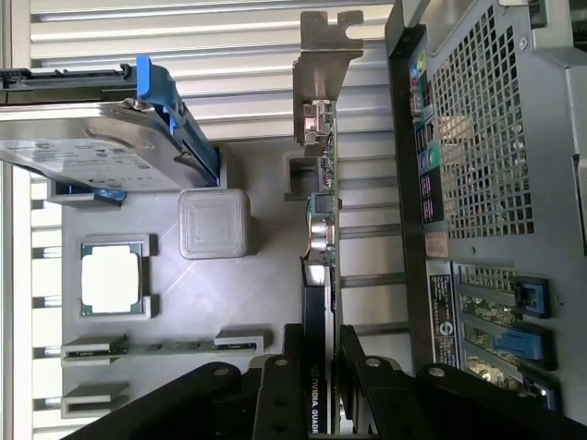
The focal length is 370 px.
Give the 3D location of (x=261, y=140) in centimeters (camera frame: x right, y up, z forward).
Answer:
(-2.6, 6.4, 29.8)

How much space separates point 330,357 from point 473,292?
142mm

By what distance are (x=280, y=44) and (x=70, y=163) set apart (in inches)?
7.71

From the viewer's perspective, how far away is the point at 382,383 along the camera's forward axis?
0.104 m

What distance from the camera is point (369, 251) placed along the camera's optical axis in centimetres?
29.6

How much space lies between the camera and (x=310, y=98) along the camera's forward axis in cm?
16.9

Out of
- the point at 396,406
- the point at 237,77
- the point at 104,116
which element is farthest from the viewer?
the point at 237,77

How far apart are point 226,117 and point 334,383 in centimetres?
22.9

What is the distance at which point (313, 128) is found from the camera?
177mm

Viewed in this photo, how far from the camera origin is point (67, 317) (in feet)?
0.924

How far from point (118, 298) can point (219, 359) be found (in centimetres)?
8.9

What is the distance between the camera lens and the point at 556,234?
0.141 metres

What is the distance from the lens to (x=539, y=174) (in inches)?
5.83

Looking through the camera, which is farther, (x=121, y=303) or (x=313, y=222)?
(x=121, y=303)

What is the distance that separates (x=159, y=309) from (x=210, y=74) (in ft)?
0.646

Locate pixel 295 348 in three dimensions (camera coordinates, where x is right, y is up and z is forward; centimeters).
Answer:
(0.1, -4.8, 13.4)

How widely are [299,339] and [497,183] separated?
0.402 ft

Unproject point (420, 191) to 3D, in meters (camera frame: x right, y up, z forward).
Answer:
(0.097, 0.022, 0.280)

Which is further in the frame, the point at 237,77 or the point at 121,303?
the point at 237,77

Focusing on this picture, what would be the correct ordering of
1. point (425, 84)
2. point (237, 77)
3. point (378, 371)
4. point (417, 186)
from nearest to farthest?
point (378, 371)
point (425, 84)
point (417, 186)
point (237, 77)

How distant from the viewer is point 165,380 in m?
0.280

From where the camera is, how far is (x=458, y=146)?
0.712 feet

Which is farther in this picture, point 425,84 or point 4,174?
point 4,174
